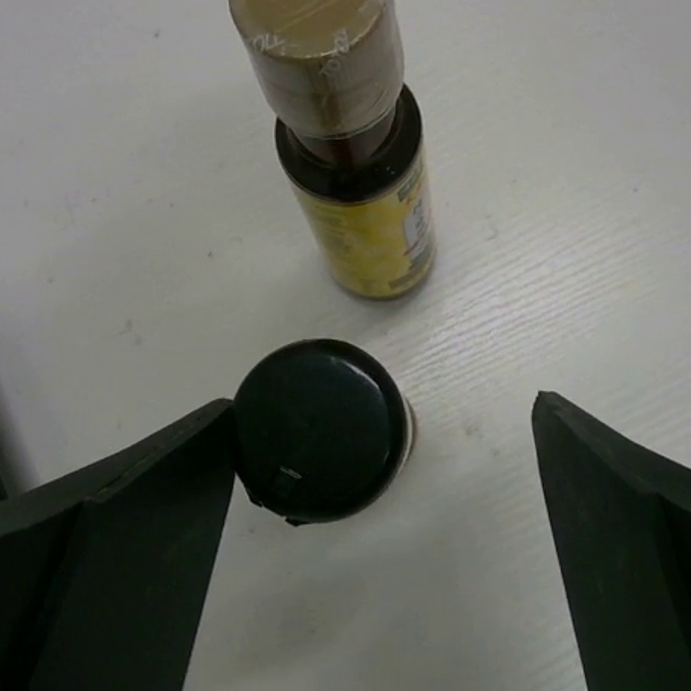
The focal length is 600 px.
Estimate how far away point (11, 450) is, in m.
0.24
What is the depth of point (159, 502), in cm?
10.1
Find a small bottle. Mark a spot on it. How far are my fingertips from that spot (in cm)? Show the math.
Where the fingertips would meet: pixel (385, 410), depth ≈ 14.9 cm
Small bottle: pixel (317, 23), depth ≈ 9.8 cm
Ahead = object depth - fingertip depth = 9.8 - 14.9 = -5.1 cm
Right of the fingertips ≈ -1.0 cm
Down from the fingertips ≈ -7.0 cm
Total distance = sqrt(ahead^2 + right^2 + down^2) = sqrt((-5.1)^2 + (-1.0)^2 + (-7.0)^2) = 8.7 cm
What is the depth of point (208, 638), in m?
0.23
